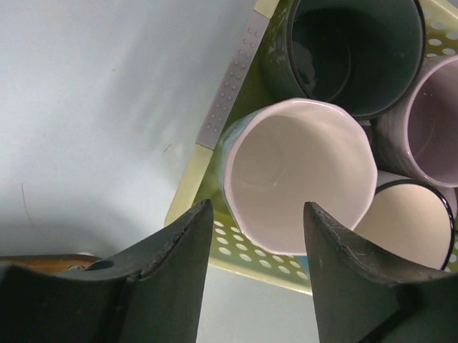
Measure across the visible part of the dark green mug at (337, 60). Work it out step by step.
Actual size ≈ 10.4 cm
Edges: (260, 60), (421, 60)
Size in the image = 421 - 260 = 161 px
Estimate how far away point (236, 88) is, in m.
0.17
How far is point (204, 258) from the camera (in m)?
0.13
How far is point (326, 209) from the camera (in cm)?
18.5
